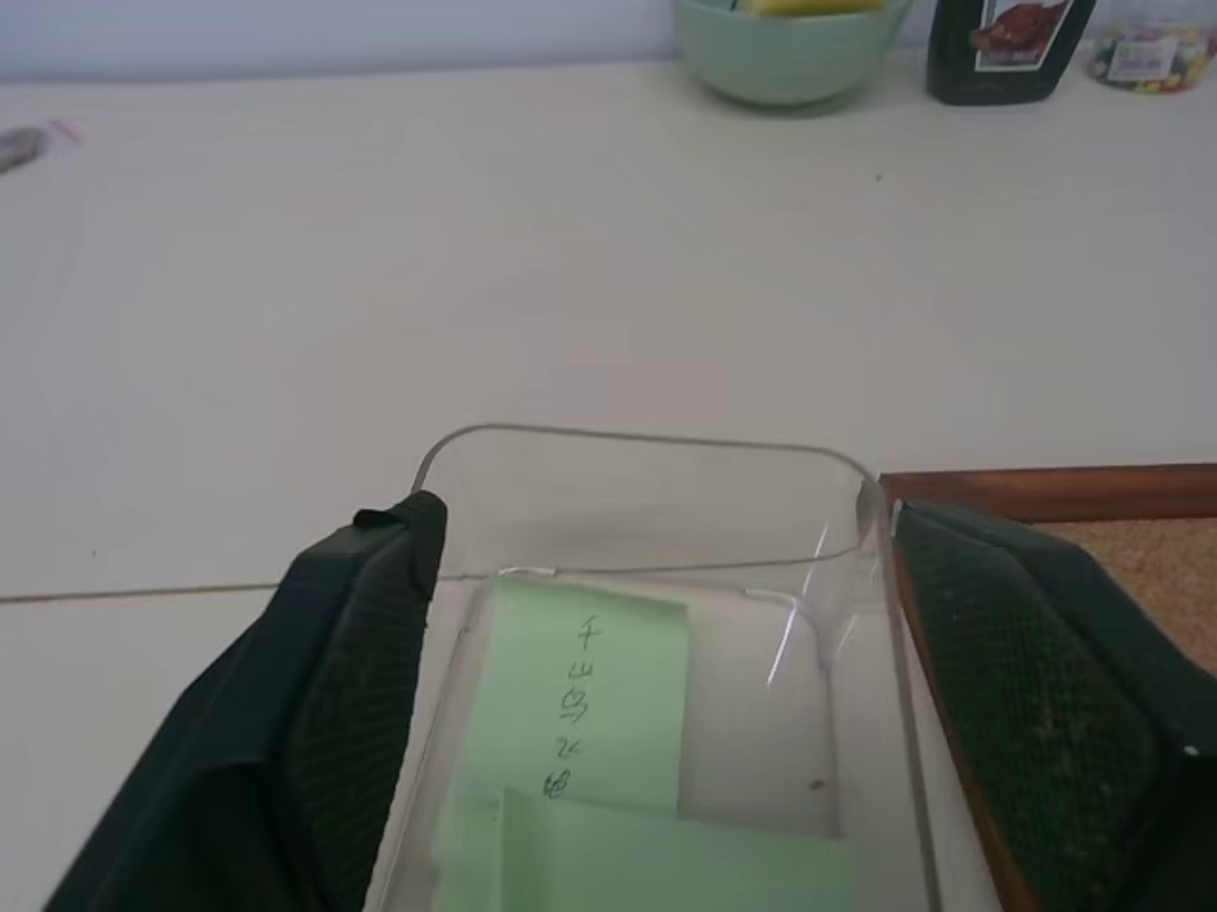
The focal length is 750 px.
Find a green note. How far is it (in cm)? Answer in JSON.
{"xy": [577, 717], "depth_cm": 17.9}
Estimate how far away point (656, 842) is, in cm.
15.6
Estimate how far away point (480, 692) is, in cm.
18.6
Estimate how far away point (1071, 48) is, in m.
0.404
